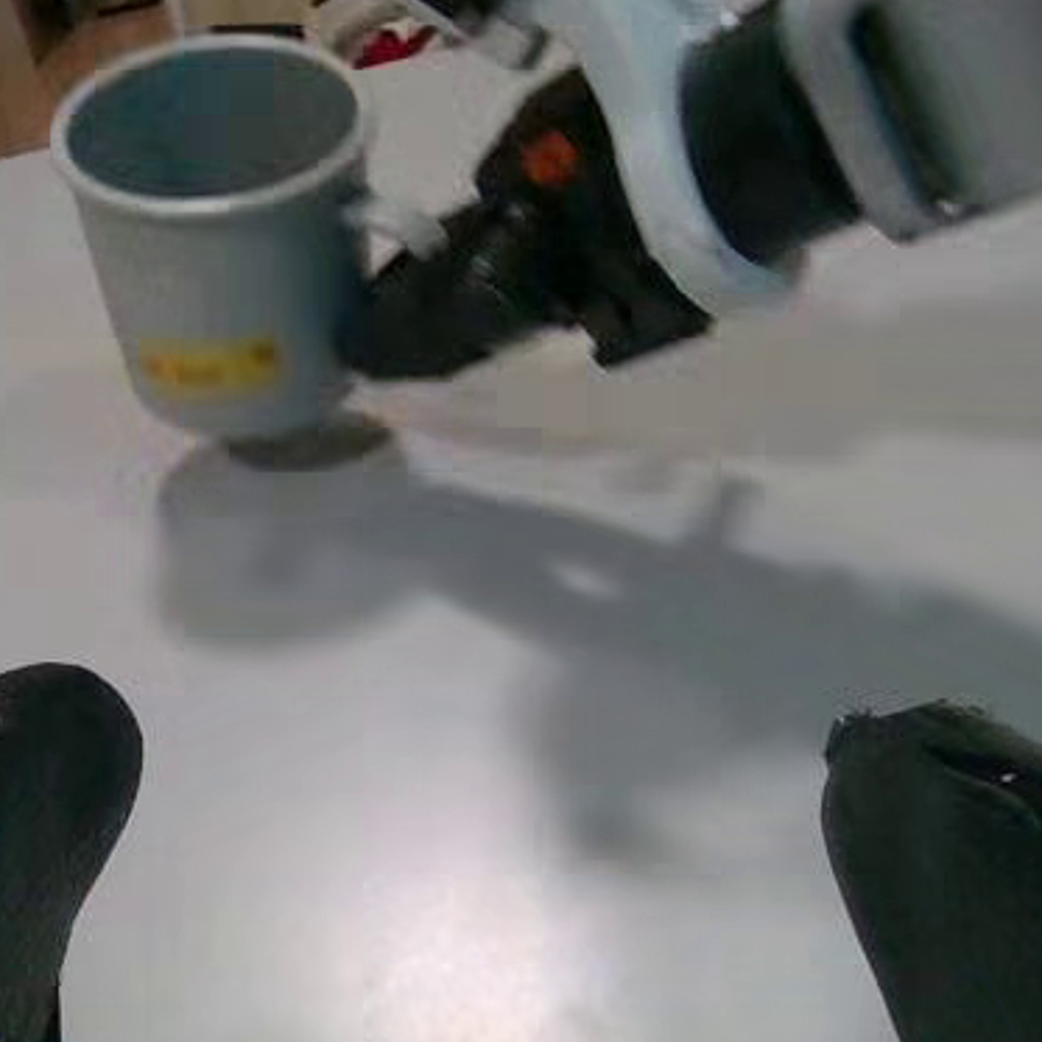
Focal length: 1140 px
how wide the mug is?
7.6 centimetres
how big is the mug lengthwise
10.8 centimetres
What's the camera's distance to the mug?
27.6 centimetres
